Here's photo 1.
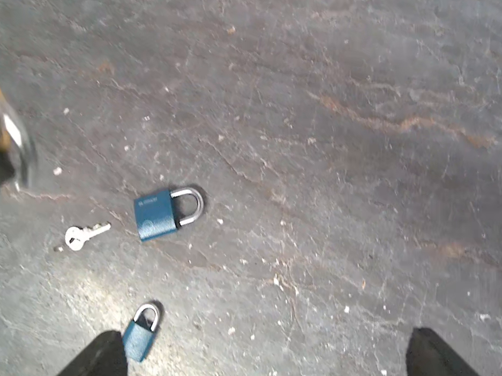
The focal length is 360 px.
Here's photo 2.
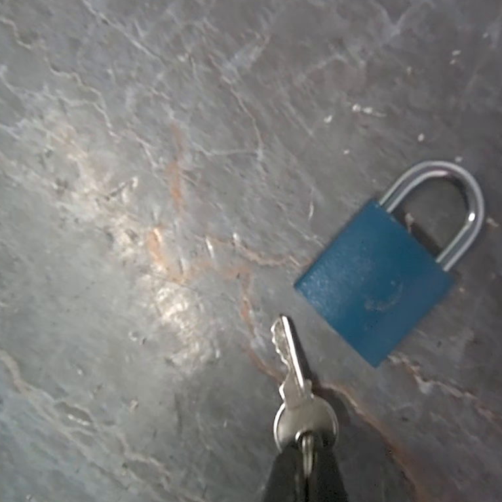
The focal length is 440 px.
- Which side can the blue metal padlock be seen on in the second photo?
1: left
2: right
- 2
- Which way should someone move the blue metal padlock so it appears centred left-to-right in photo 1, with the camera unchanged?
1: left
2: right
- 2
